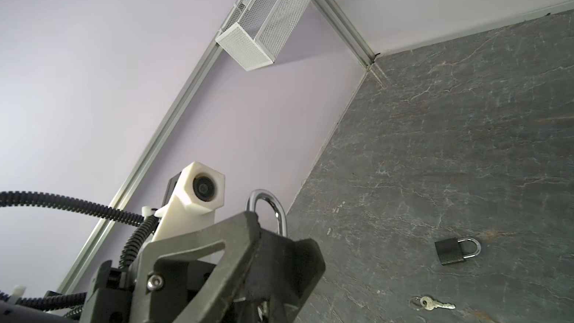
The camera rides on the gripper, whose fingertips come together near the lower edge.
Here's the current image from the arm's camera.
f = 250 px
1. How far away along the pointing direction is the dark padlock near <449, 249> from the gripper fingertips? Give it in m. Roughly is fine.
~0.20 m
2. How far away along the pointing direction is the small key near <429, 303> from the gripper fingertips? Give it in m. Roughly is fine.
~0.17 m
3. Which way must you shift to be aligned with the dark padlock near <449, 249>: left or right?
right
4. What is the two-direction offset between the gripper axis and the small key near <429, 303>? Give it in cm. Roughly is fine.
24 cm to the right / 22 cm down
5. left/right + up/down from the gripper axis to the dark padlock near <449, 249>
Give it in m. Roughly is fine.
0.27 m to the right / 0.16 m down
